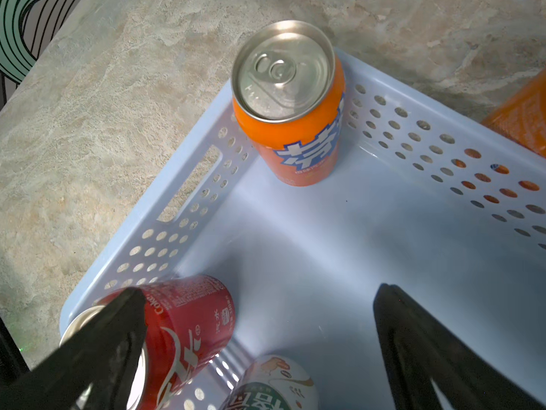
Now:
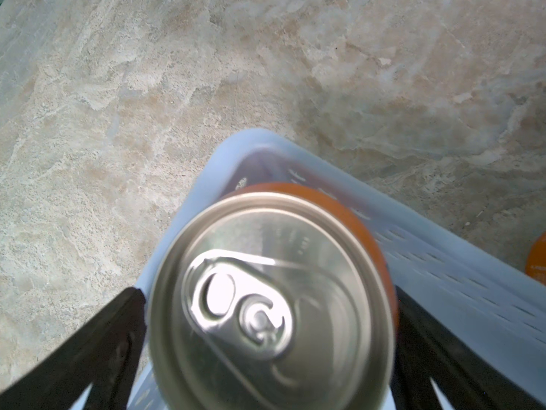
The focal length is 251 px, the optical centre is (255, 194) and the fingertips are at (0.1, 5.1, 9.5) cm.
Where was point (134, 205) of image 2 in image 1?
[191, 111]
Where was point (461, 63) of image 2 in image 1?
[436, 20]
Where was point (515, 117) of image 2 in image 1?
[468, 57]
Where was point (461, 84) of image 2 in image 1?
[433, 34]
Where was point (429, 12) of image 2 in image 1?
out of view
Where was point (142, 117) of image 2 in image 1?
[201, 52]
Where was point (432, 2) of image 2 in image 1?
out of view
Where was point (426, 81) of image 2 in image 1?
[409, 32]
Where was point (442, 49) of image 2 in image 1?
[424, 10]
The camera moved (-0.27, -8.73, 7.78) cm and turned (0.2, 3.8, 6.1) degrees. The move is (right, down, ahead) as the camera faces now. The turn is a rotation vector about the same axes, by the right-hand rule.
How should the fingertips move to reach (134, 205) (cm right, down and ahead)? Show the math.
Same point in image 1: (191, 111)
Lens distortion: small, but non-square pixels can throw off triangulation
Depth: about 20.2 cm
Right of the camera = (x - centre x) * depth / focal length = (134 - 255) * 20.2 / 251 = -9.7 cm
Down from the camera = (y - centre y) * depth / focal length = (205 - 194) * 20.2 / 251 = 0.9 cm
From the fingertips = (right, down, depth) - fingertips = (-9.7, 0.9, 20.2) - (0.1, 5.1, 9.5) = (-9.8, -4.2, 10.7) cm
Between the fingers? no
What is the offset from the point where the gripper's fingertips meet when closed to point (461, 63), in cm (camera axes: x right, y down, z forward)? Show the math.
Same point in image 1: (436, 20)
Lens distortion: small
Without the rotation = (436, 20) rotated by (-0.2, -3.8, -6.1) degrees = (393, 12)
Parallax in x = 393 - 461 = -68 px
Pixels from centre = 393 - 255 = 138 px
Depth = (focal length * move right - pixels from centre * move ahead) / parallax = (251 * (-0.27) - 138 * 7.78) / (-68) = (-67.77 - 1073.64) / (-68) = -1141.41 / (-68) = 16.8 cm
Right of the camera: about 13.8 cm
Down from the camera: about -8.2 cm
From the fingertips = (right, down, depth) - fingertips = (13.8, -8.2, 16.8) - (0.1, 5.1, 9.5) = (13.7, -13.3, 7.3) cm
Between the fingers? no
